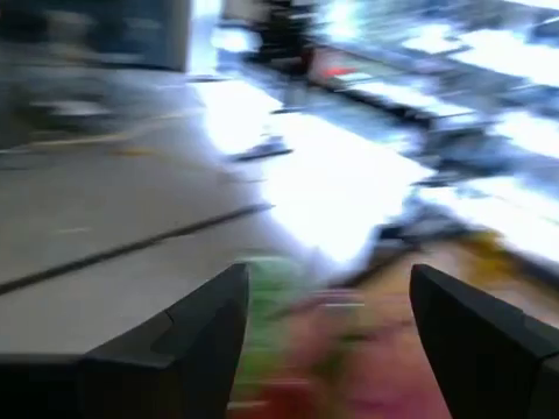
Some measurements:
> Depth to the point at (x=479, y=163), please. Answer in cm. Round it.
267 cm
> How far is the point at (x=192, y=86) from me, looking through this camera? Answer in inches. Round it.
161 in
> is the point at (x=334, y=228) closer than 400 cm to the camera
Yes
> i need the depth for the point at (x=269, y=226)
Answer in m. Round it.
2.21 m
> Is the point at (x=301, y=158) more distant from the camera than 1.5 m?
Yes
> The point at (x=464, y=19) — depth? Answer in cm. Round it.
287 cm
